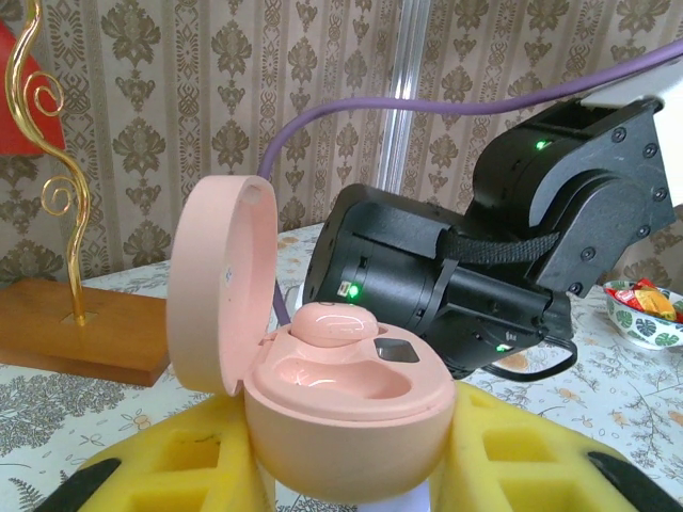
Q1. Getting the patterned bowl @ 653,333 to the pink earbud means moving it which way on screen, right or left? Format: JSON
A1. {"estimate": "left"}

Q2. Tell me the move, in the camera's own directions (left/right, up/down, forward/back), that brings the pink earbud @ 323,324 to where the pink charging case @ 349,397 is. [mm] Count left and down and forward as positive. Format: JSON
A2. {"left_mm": -5, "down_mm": 8, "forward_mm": -22}

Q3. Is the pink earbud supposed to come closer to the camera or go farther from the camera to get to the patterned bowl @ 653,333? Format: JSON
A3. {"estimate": "farther"}

